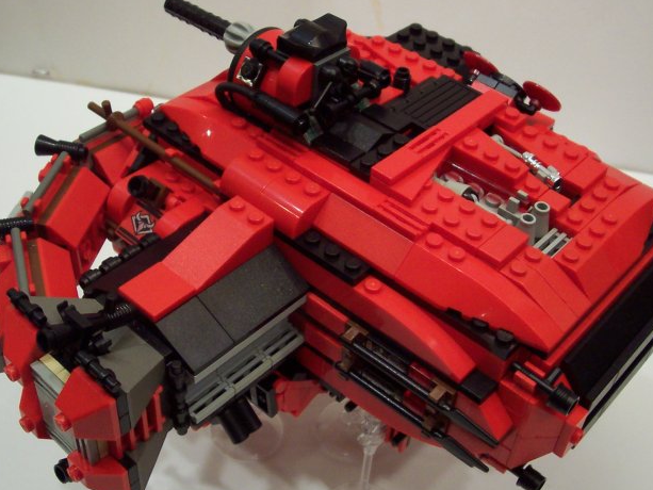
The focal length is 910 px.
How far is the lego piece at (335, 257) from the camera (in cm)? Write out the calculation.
Endpoints: (300, 235), (364, 277)
Actual size ≈ 2.3 cm
Apparent size = √((364 − 300)² + (277 − 235)²) = 77 px
Depth = focal length × actual size / apparent size = 910 × 2.3 / 77 = 27.2 cm
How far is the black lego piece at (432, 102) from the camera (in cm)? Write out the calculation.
Endpoints: (386, 105), (479, 94)
Actual size ≈ 3.2 cm
Apparent size = √((479 − 386)² + (105 − 94)²) = 94 px
Depth = focal length × actual size / apparent size = 910 × 3.2 / 94 = 31.0 cm
